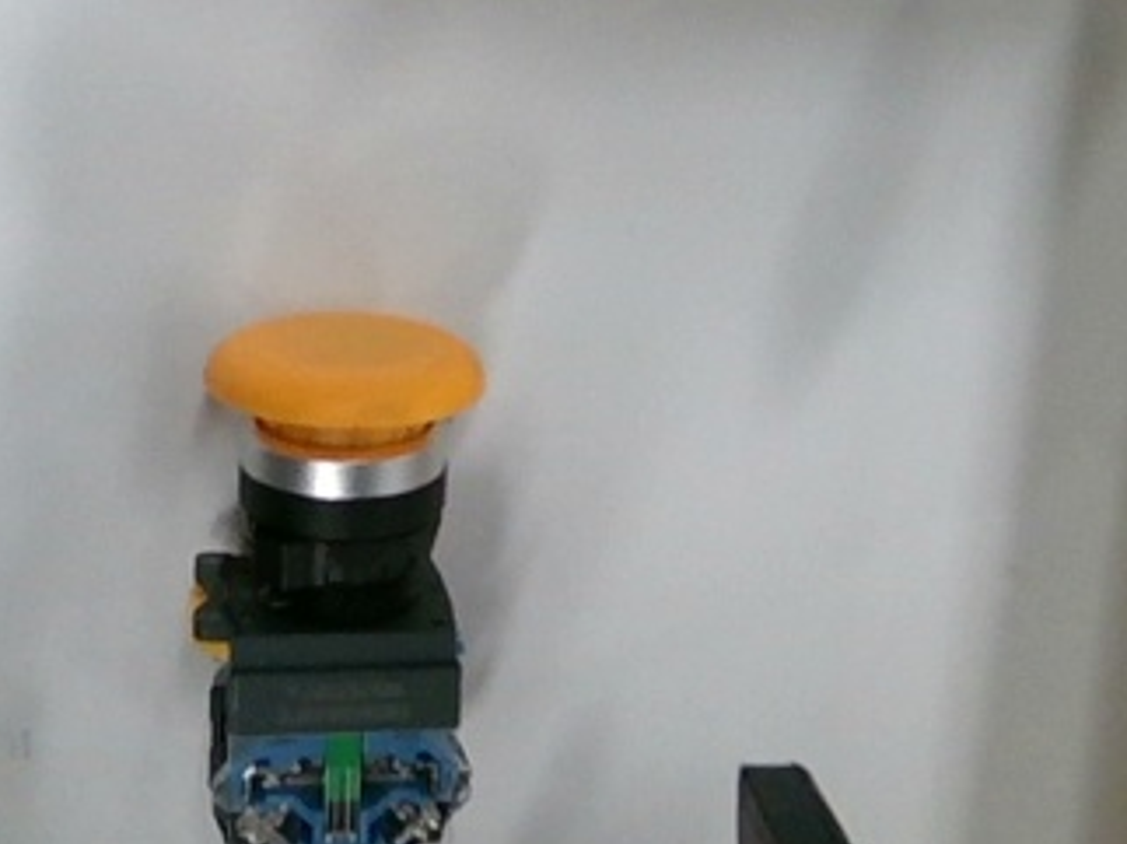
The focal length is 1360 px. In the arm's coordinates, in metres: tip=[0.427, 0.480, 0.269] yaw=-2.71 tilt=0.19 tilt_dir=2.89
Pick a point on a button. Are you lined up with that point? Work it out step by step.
Button: pixel (341, 579)
Where the gripper would land: (330, 704)
Error right in the image ≈ 0.002 m
Error up in the image ≈ 0.017 m
Image right, in the arm's axes = (cos(yaw), sin(yaw)) = (cos(-2.71), sin(-2.71)) = (-0.908, -0.418)
Image up, in the arm's axes = (-sin(yaw), cos(yaw)) = (0.418, -0.908)
Move = error right × image right + error up × image up = 0.002 × (-0.908, -0.418) + 0.017 × (0.418, -0.908) = (0.005, -0.016) m
Target = tip + move = (0.427, 0.480) + (0.005, -0.016) = (0.432, 0.464) m
Length of the move = √(0.005² + (-0.016)²) = 0.017 m
Lined up (within 0.02 m)? 0.017 < 0.02, so yes
